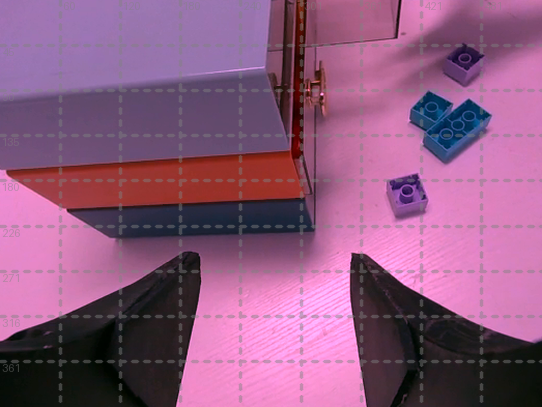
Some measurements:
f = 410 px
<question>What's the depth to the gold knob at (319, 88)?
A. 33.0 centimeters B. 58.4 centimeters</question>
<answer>A.</answer>
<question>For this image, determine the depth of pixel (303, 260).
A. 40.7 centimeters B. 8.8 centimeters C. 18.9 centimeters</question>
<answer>A.</answer>
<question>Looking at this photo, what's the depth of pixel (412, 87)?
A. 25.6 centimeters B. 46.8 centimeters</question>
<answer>B.</answer>
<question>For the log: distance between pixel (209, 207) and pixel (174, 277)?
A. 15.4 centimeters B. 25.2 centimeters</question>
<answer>B.</answer>
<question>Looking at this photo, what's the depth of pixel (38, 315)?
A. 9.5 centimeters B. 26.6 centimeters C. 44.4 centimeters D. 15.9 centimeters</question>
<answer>C.</answer>
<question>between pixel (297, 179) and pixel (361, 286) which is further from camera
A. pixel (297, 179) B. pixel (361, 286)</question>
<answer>A.</answer>
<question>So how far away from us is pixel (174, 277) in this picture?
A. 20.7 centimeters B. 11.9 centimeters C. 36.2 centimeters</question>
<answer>B.</answer>
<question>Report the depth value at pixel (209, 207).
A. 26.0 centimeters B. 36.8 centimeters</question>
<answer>B.</answer>
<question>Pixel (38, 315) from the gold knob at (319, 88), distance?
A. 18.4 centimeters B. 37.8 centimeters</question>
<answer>B.</answer>
